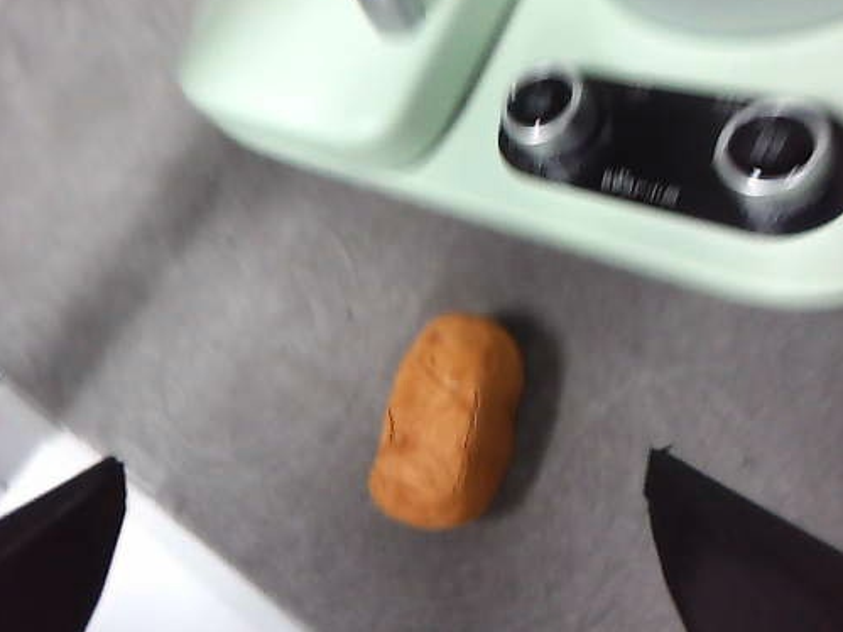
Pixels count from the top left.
Input: As the camera sees it, on which side, left or right, is the potato free to be touched without a sideways swipe also catching the lid?
Output: Right
Input: In a frame centered on the potato with image x pointing right, is the x coordinate of the lid positive or negative?
Output: Negative
